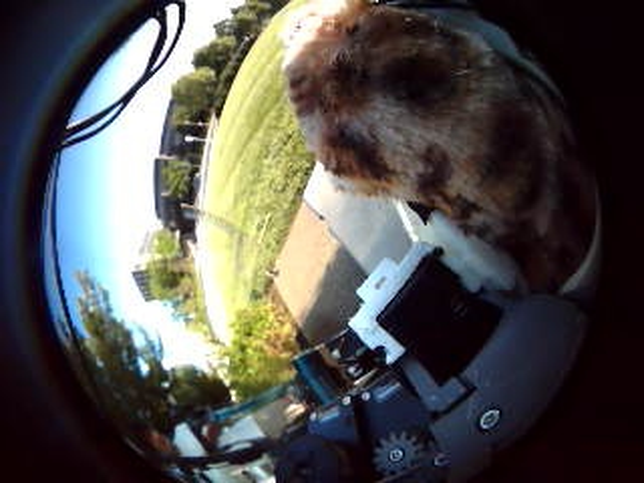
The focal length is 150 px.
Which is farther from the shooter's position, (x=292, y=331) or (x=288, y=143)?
(x=292, y=331)

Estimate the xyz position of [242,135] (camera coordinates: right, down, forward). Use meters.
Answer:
(-1.770, -2.288, 2.798)

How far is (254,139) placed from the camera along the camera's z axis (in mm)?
2300

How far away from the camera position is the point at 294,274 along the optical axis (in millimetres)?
1643

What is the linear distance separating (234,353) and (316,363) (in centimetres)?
189.9

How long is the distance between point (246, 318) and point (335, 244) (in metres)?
1.56

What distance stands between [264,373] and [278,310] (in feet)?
2.82

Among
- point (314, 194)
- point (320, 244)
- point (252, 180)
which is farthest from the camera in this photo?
point (252, 180)

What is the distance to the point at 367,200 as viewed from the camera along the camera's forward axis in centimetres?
38.8

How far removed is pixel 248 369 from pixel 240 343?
337 mm

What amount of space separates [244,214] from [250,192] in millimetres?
512

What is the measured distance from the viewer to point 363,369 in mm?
458

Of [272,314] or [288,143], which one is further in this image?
[272,314]

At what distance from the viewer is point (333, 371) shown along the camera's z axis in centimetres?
29.8

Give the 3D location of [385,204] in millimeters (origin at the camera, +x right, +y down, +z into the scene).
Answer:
(157, -81, 354)

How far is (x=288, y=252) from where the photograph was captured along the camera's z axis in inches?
66.47

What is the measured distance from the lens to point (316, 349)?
33.2 centimetres

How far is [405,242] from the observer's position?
328mm

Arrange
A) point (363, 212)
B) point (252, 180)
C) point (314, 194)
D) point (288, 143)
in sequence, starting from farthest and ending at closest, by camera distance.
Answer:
point (252, 180) > point (288, 143) > point (314, 194) > point (363, 212)

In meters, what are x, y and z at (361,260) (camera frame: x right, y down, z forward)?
(0.114, 0.066, 0.426)

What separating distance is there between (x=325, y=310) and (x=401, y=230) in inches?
49.14

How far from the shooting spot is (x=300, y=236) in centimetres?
150.4
